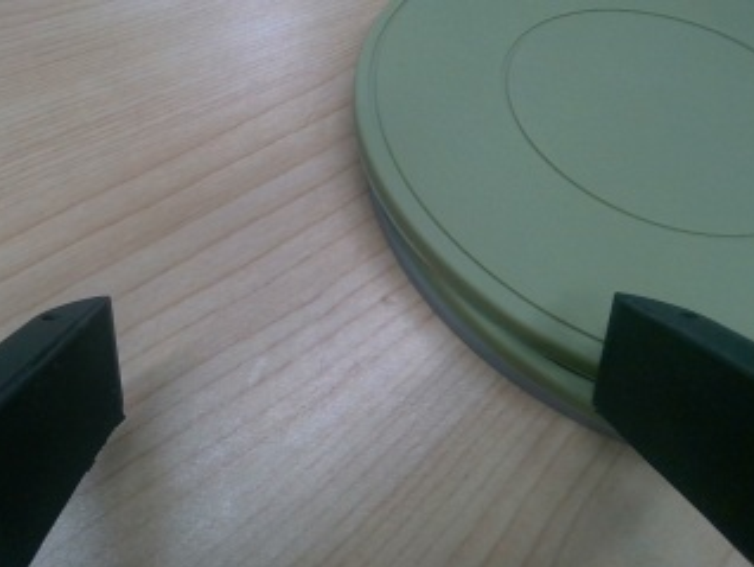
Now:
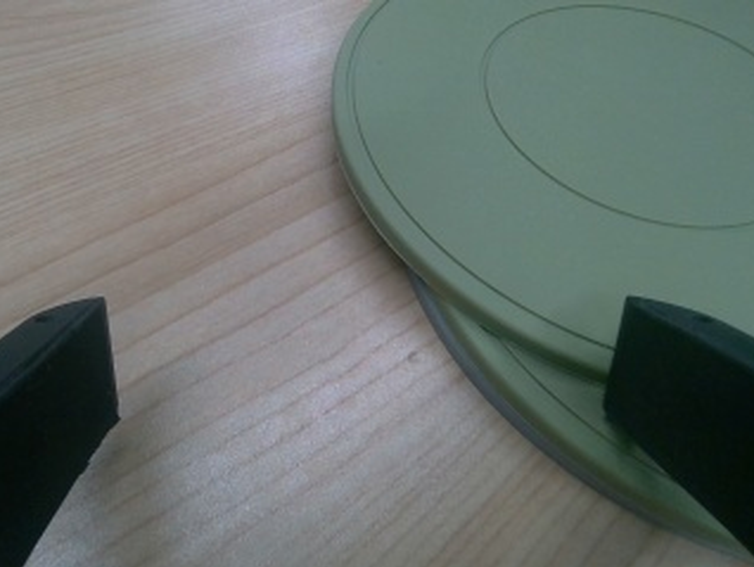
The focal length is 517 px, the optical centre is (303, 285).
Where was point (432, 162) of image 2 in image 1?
[399, 119]
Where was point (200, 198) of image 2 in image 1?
[180, 161]
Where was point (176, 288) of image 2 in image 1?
[160, 244]
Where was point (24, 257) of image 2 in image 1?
[11, 220]
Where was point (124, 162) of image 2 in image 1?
[104, 129]
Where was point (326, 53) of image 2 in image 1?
[296, 24]
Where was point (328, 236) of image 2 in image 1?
[303, 193]
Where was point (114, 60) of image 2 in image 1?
[90, 33]
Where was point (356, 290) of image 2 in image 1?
[332, 241]
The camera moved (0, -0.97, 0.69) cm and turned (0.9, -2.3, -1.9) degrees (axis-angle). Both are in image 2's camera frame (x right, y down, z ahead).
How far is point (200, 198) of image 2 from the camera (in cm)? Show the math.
Match in image 1: (180, 161)
Lens distortion: small
With the camera's turn undone = (180, 161) rotated by (-0.9, 2.3, 1.9) degrees = (206, 167)
Parallax in y = 167 - 198 = -31 px
Pixels from centre = 167 - 285 = -118 px
Depth = (focal length * move down - pixels from centre * move ahead) / parallax = (517 * (-0.97) - (-118) * 0.69) / (-31) = (-501.49 - (-81.42)) / (-31) = -420.07 / (-31) = 13.6 cm
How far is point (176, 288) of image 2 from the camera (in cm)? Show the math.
Match in image 1: (160, 244)
Lens distortion: small
With the camera's turn undone = (160, 244) rotated by (-0.9, 2.3, 1.9) degrees = (184, 248)
Parallax in y = 248 - 288 = -40 px
Pixels from centre = 248 - 285 = -37 px
Depth = (focal length * move down - pixels from centre * move ahead) / parallax = (517 * (-0.97) - (-37) * 0.69) / (-40) = (-501.49 - (-25.53)) / (-40) = -475.96 / (-40) = 11.9 cm
